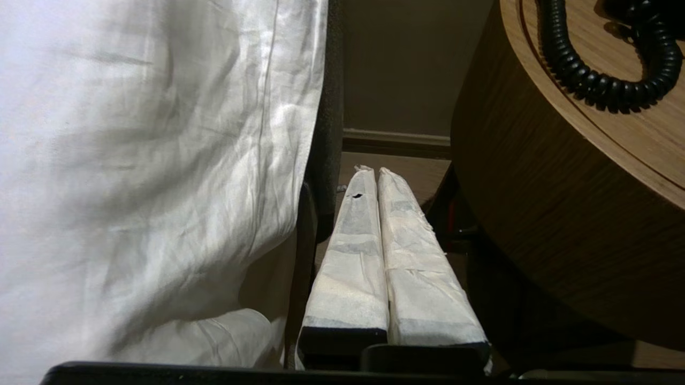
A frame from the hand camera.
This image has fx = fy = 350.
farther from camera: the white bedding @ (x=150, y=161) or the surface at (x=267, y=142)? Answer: the surface at (x=267, y=142)
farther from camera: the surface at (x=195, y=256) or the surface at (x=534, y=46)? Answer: the surface at (x=534, y=46)
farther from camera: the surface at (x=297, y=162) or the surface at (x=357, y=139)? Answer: the surface at (x=357, y=139)
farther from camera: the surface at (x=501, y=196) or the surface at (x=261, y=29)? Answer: the surface at (x=501, y=196)
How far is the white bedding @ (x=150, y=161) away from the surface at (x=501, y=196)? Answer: around 26.6 cm
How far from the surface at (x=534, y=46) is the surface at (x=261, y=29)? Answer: around 18.8 cm
